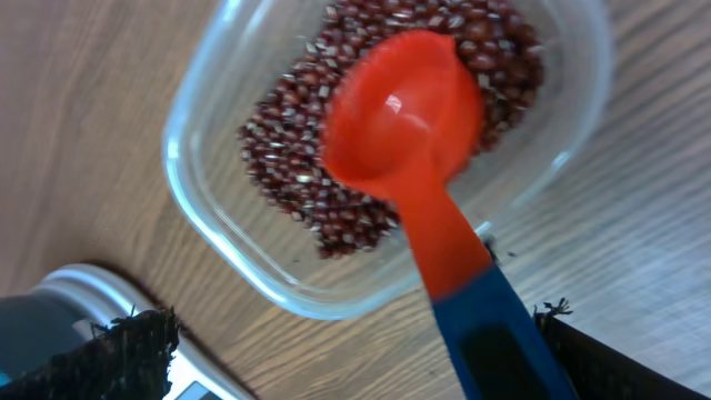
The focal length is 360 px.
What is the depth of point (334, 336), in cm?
25.7
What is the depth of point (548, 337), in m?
0.09
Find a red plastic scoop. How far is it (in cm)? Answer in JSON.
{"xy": [403, 120], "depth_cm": 13.8}
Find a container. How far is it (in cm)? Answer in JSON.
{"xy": [507, 171], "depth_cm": 11.8}
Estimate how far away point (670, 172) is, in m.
0.16
